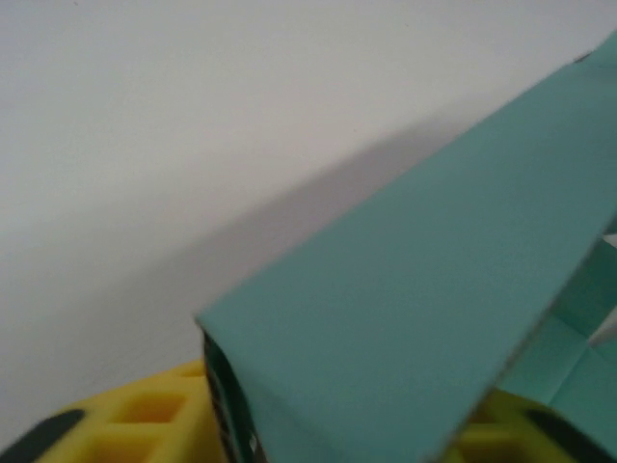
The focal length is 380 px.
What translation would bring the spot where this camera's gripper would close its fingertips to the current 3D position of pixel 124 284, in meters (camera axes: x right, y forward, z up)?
(-0.084, 0.078, 0.011)

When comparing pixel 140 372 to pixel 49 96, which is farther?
pixel 49 96

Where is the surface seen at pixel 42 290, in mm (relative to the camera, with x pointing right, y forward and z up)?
(-116, 166, -26)

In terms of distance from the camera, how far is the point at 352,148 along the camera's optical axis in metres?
0.238

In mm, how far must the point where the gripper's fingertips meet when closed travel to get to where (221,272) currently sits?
96

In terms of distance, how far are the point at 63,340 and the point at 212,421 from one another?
0.119 metres

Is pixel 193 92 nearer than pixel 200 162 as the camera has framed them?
No

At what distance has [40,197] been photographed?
196mm

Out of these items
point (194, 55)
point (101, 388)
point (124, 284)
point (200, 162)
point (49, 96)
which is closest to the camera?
point (101, 388)

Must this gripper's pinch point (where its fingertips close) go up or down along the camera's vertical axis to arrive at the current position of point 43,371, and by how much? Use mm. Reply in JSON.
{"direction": "down", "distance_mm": 20}

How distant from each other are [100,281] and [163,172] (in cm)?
7.2

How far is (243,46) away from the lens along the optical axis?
0.988 feet

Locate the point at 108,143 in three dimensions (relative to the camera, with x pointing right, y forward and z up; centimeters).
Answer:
(-11.8, 22.4, 5.3)

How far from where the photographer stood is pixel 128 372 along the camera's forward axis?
0.148 metres

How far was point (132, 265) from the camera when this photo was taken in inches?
6.96

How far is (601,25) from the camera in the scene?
14.54 inches

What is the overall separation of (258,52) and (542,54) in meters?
0.248

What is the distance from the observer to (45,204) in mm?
194

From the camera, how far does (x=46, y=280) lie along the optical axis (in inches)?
6.65

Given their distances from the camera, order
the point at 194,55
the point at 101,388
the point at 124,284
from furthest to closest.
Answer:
the point at 194,55, the point at 124,284, the point at 101,388

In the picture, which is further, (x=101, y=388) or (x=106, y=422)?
(x=101, y=388)

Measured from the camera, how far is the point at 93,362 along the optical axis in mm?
150

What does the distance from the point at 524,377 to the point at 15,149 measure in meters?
0.289

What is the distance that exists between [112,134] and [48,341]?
129 mm

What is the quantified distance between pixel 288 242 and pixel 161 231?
64mm

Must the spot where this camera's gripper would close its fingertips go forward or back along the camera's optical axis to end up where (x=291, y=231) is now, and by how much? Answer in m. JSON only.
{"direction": "forward", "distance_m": 0.103}

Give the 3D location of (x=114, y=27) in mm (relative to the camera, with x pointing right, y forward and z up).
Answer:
(-156, 304, 166)
